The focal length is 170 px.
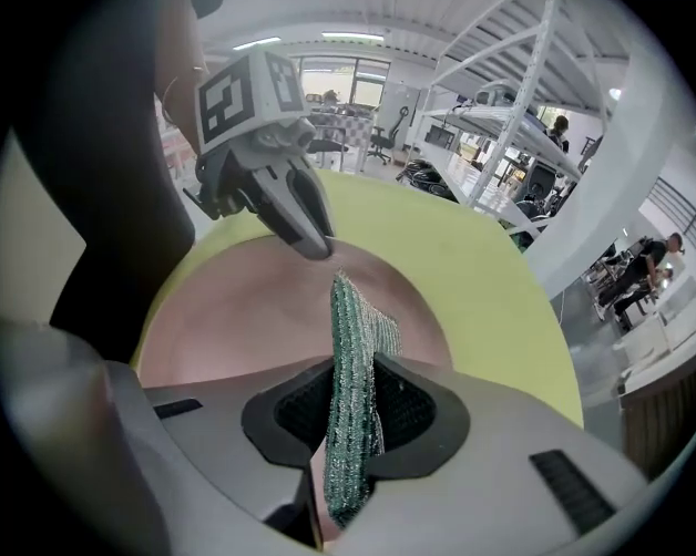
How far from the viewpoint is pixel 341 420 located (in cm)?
7.6

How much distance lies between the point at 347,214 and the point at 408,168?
214.4 cm

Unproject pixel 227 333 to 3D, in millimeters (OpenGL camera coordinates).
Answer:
(-117, -54, -140)

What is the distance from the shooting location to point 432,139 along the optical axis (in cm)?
325.7

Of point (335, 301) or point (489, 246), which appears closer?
point (335, 301)

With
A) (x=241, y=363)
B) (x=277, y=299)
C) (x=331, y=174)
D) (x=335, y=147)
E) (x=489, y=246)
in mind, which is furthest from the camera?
(x=335, y=147)

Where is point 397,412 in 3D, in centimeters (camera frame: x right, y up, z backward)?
(2.6, -7.3, -7.4)

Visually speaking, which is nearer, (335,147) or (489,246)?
(489,246)

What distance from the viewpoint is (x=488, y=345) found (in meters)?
0.16

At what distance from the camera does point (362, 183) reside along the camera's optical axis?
362 mm

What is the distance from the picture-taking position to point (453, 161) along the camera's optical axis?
1181 millimetres

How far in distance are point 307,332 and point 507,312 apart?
281 mm

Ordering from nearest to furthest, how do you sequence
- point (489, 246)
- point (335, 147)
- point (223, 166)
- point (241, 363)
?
1. point (223, 166)
2. point (241, 363)
3. point (489, 246)
4. point (335, 147)

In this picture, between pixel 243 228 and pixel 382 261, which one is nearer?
pixel 382 261

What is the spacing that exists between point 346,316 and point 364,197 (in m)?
0.29

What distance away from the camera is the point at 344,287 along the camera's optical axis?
0.367 ft

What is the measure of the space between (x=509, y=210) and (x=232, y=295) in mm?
1182

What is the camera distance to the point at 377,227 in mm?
272

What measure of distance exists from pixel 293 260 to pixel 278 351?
9.4 cm

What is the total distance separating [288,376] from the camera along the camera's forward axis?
0.246 feet

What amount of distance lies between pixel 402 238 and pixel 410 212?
94 mm

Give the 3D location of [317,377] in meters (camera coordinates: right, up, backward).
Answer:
(-0.016, -0.050, -0.077)

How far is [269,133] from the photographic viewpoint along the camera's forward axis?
0.323ft
